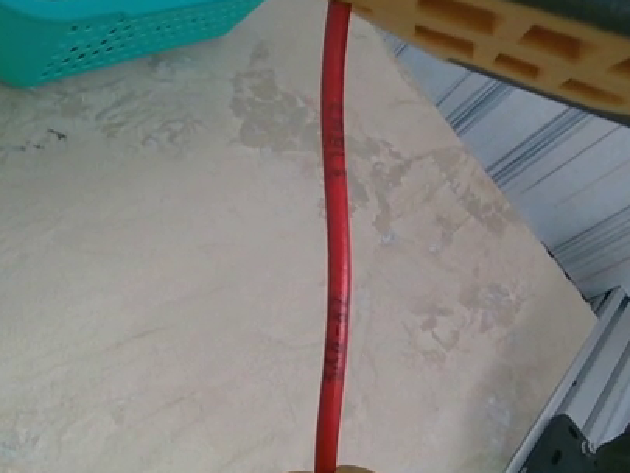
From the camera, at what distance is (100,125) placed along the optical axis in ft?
1.338

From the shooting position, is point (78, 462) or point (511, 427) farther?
point (511, 427)

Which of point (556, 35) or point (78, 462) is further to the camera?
point (78, 462)

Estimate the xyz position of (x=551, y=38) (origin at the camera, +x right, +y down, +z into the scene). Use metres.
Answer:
(0.026, -0.022, 0.069)

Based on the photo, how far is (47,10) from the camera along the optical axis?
295 millimetres

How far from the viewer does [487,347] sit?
0.501 m

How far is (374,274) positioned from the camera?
47.3 centimetres

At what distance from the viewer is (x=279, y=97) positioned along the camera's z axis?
512mm

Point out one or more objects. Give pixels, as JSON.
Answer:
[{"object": "taut red cable", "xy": [333, 282]}]

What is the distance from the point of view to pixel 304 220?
18.18 inches

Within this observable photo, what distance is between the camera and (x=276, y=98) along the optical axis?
50.8cm

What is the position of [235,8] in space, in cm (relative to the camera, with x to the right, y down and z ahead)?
(-5.6, -16.1, 43.9)

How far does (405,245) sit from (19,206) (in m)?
0.292

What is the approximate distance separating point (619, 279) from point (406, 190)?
283mm

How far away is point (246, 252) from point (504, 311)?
0.251 m

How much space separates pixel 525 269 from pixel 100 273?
1.298 feet

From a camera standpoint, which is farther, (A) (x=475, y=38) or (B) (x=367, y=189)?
(B) (x=367, y=189)

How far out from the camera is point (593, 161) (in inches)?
24.33
